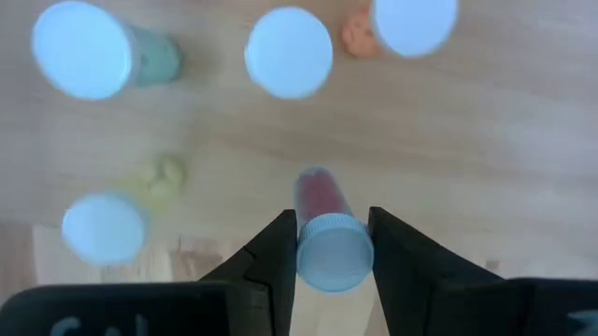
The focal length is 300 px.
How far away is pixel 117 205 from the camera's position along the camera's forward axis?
0.101m

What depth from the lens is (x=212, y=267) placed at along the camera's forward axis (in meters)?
0.231

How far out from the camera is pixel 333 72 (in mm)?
151

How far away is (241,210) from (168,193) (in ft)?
0.131

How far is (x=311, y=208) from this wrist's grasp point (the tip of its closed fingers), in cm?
0.9

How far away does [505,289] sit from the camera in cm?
4.3

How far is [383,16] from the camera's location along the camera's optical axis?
3.53 inches

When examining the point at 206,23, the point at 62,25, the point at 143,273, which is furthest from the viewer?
the point at 143,273

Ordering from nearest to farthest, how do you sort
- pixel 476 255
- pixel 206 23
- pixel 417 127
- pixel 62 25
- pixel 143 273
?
pixel 62 25
pixel 206 23
pixel 417 127
pixel 476 255
pixel 143 273

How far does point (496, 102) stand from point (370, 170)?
0.257 feet

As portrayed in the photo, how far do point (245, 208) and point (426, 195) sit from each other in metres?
0.106

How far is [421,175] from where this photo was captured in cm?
17.4

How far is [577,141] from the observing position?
178 millimetres

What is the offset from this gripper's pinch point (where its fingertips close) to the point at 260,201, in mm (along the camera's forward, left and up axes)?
(59, 33, 2)

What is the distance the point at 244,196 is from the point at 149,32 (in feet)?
0.293

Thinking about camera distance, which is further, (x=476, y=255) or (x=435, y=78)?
(x=476, y=255)

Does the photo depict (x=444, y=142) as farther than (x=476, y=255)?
No

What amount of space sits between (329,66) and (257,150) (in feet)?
0.254

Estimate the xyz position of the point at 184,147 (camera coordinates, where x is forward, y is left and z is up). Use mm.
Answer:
(156, 61, 13)

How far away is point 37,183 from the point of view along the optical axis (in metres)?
0.158

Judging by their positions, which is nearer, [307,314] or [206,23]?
[206,23]

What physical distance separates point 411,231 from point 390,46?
0.184ft

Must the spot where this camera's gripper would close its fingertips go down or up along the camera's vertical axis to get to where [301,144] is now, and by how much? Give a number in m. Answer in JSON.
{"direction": "up", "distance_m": 0.033}

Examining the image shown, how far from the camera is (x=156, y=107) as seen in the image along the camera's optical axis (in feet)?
0.491

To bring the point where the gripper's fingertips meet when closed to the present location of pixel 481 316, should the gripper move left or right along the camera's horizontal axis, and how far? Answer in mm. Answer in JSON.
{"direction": "right", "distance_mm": 19}

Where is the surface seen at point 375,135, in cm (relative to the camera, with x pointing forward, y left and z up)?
(16.4, -4.0, 1.9)

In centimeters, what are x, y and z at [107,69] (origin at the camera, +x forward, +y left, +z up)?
(8.5, 5.5, 2.9)
